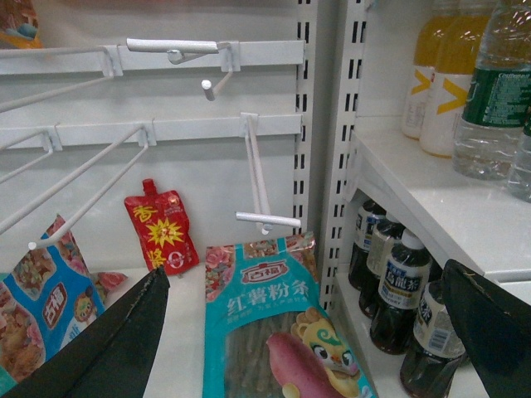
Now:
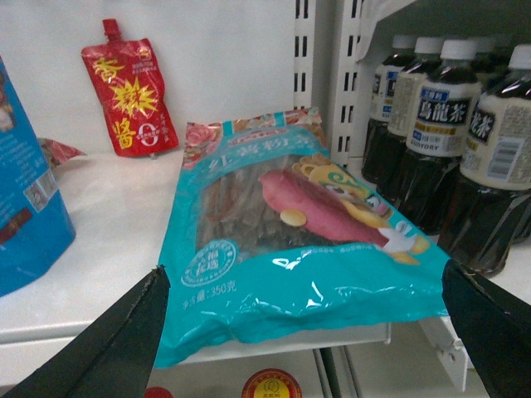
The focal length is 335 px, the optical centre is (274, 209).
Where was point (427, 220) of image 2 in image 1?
[396, 344]
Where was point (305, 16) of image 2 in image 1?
[302, 166]
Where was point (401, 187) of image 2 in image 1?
[377, 312]
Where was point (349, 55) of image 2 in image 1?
[338, 193]
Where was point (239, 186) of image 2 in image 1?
[252, 343]
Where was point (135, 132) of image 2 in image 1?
[166, 258]
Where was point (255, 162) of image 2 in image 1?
[263, 316]
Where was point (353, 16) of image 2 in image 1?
[340, 167]
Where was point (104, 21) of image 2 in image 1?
[144, 181]
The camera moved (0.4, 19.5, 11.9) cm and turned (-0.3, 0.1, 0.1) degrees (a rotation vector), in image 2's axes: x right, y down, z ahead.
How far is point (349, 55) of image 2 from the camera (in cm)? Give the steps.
Match in image 1: (338, 193)
Lens distortion: small
With the camera's turn undone = (338, 193) rotated by (0.3, -0.1, -0.1) degrees = (337, 191)
Shift in y = 191 − 55 = 136 px
Pixels from centre = 191 − 209 = -18 px
Depth = (focal length × move down − pixels from centre × move ahead) ÷ shift = (335 × 19.5 − (-18) × 11.9) ÷ 136 = (6532.5 − (-214.2)) ÷ 136 = 6746.7 ÷ 136 = 49.6 cm
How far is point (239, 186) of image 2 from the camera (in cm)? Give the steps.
Match in image 1: (252, 343)
Lens distortion: small
With the camera's turn undone = (252, 343) rotated by (0.3, -0.1, -0.1) degrees = (252, 341)
Shift in y = 341 − 186 = 155 px
Pixels from centre = 341 − 209 = 132 px
Depth = (focal length × move down − pixels from centre × move ahead) ÷ shift = (335 × 19.5 − 132 × 11.9) ÷ 155 = (6532.5 − 1570.8) ÷ 155 = 4961.7 ÷ 155 = 32.0 cm
